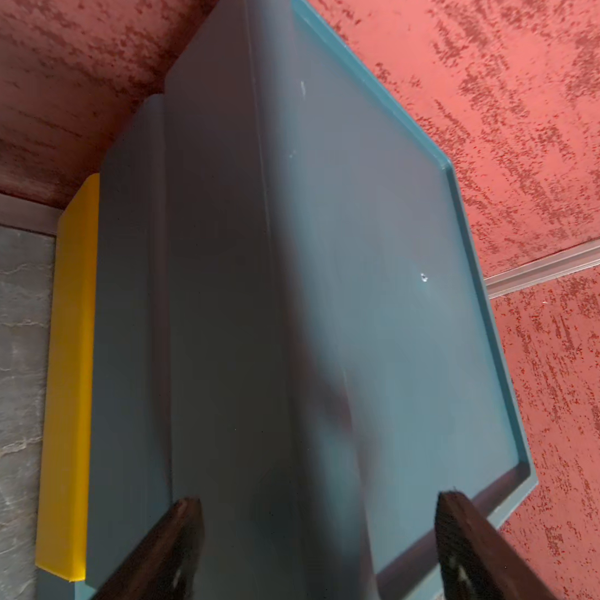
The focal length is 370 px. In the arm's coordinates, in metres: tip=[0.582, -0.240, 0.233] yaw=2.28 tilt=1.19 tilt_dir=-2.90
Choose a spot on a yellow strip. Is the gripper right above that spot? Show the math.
Yellow strip: at (70, 375)
Where the gripper would land: (320, 511)
Error right in the picture ~ -0.025 m
Error up in the picture ~ 0.061 m
Picture right, in the arm's axes = (cos(yaw), sin(yaw)) = (cos(2.28), sin(2.28)) = (-0.651, 0.759)
Picture up, in the arm's axes = (-sin(yaw), cos(yaw)) = (-0.759, -0.651)
Move = error right * picture right + error up * picture up = -0.025 * (-0.651, 0.759) + 0.061 * (-0.759, -0.651) = (-0.030, -0.059) m
Target = tip + move = (0.582, -0.240) + (-0.030, -0.059) = (0.552, -0.299) m
Length of the move = sqrt((-0.030)**2 + (-0.059)**2) = 0.066 m
Lined up (within 0.02 m)? 0.066 >= 0.02, so no
